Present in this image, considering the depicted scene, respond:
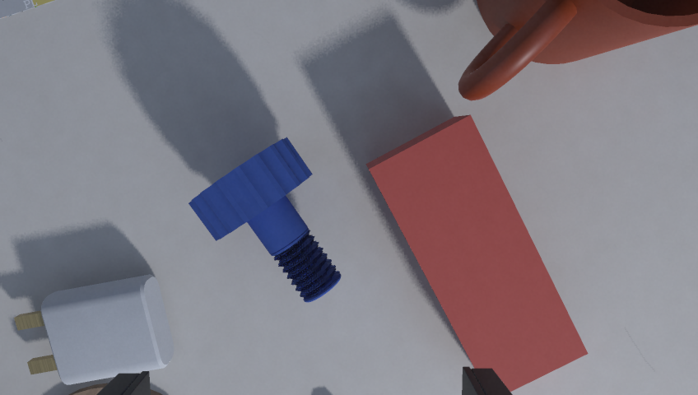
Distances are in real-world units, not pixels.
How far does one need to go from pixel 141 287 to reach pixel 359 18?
0.15 metres

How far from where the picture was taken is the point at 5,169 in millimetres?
220

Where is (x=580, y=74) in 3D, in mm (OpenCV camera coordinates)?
(105, -56, 216)

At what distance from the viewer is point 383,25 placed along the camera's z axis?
212 mm

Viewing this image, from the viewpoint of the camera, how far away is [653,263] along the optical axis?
228 millimetres

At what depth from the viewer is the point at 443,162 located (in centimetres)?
19.2

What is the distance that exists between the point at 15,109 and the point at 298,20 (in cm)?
13.4

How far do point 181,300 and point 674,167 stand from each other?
0.24 meters

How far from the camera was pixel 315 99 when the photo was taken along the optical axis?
21.6 cm

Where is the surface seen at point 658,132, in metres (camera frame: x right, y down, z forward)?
(0.142, -0.030, 0.220)

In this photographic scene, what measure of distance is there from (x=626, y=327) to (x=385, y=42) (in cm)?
17.9

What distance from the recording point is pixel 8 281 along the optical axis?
8.95 inches

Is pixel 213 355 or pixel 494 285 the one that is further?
pixel 213 355

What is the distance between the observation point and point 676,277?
230mm

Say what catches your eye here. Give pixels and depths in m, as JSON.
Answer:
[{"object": "charger", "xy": [103, 330], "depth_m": 0.212}, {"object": "block", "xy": [477, 253], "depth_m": 0.198}, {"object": "bolt", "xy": [276, 221], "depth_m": 0.190}]

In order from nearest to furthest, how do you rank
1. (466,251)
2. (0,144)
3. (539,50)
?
1. (539,50)
2. (466,251)
3. (0,144)

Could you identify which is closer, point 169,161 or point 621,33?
point 621,33

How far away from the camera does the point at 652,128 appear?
0.720ft
